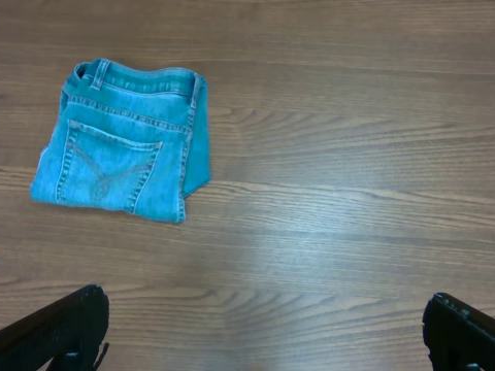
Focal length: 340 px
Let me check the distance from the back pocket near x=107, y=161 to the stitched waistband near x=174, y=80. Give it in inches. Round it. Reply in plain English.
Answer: Straight-line distance, the back pocket near x=107, y=161 to the stitched waistband near x=174, y=80: 6 in.
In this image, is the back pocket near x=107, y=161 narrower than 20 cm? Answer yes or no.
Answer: Yes.
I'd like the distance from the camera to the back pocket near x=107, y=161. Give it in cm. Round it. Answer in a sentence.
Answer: In this image, the depth of the back pocket near x=107, y=161 is roughly 48 cm.
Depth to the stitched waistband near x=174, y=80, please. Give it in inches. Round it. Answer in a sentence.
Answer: Looking through the camera, the stitched waistband near x=174, y=80 is about 19 in away.
